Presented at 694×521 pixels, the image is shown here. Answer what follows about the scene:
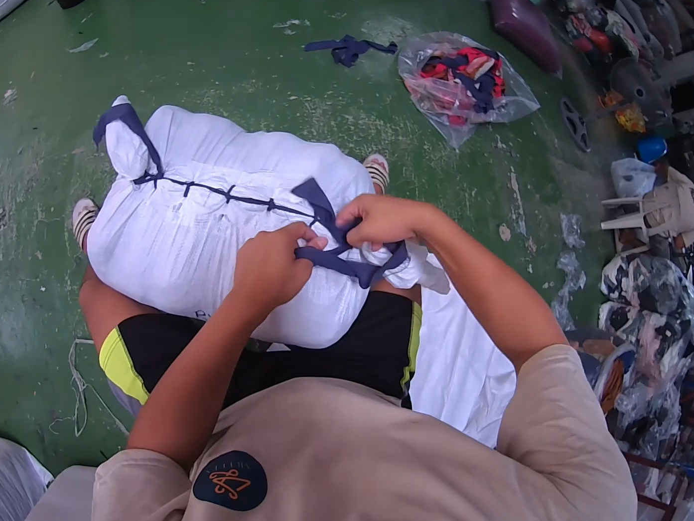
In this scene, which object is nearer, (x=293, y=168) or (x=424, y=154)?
(x=293, y=168)

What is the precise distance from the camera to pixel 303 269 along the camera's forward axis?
35.3cm

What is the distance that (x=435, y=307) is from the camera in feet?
3.592

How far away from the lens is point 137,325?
393 mm

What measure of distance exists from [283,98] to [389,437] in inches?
45.43

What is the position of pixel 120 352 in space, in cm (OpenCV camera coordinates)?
(-33.5, 13.1, 34.8)

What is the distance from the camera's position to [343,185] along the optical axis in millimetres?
448

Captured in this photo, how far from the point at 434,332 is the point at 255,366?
0.796 m

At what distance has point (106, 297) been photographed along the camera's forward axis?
383 millimetres

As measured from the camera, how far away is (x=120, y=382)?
1.110 feet

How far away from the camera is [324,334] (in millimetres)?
427

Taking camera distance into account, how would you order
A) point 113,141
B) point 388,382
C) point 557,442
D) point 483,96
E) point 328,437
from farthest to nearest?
point 483,96 → point 388,382 → point 113,141 → point 328,437 → point 557,442

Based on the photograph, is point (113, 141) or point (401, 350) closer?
point (113, 141)

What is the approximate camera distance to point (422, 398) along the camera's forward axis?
0.999 meters

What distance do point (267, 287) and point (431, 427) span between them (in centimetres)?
22.7

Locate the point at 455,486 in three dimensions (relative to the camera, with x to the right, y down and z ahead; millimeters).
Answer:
(85, 173, 178)

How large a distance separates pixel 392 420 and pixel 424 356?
812 mm

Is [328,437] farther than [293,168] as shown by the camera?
No

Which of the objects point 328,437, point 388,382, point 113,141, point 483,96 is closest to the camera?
point 328,437

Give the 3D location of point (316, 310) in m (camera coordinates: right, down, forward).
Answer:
(-0.041, 0.067, 0.410)

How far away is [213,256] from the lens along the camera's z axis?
37.8 cm

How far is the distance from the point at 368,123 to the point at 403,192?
1.037 ft

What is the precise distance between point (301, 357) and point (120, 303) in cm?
30.6
